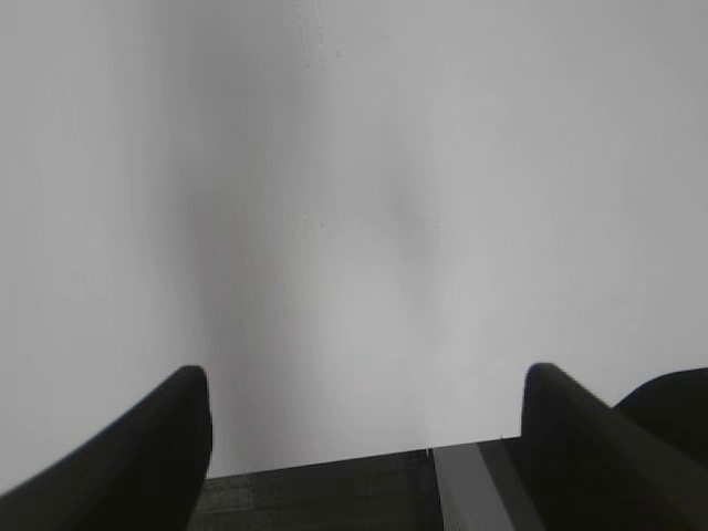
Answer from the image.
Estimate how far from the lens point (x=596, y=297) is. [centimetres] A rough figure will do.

29 cm.

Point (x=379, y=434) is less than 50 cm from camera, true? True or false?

True.

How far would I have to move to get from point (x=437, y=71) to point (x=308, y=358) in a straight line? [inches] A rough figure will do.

7 in.

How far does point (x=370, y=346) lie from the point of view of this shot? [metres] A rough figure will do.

0.30 m.

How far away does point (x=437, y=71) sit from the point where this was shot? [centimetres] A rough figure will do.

28 cm.

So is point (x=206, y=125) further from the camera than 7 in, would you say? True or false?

True.

